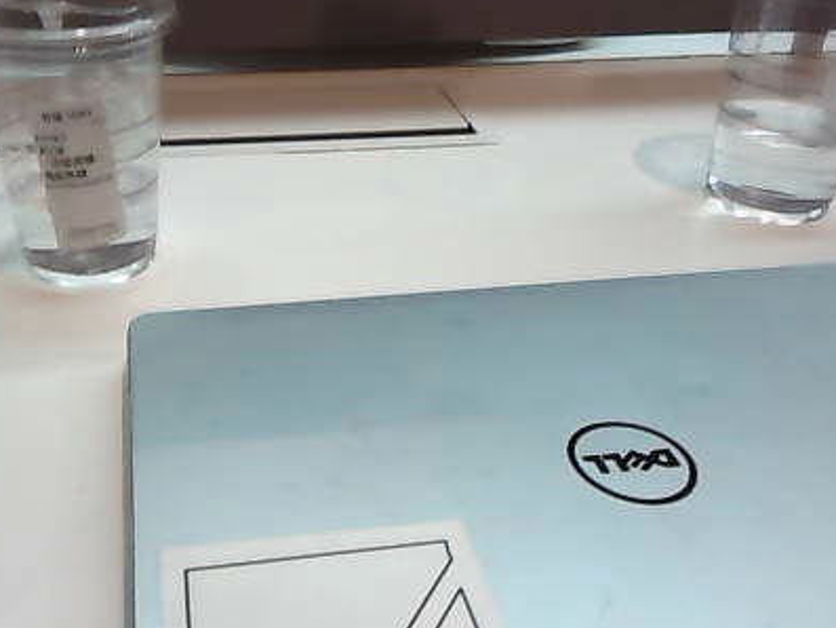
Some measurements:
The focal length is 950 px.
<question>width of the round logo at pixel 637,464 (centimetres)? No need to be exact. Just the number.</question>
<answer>4</answer>
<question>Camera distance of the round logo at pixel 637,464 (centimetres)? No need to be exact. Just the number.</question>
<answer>31</answer>
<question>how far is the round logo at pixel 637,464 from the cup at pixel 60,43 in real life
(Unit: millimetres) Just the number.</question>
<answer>265</answer>
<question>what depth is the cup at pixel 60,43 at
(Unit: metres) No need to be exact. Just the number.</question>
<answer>0.38</answer>
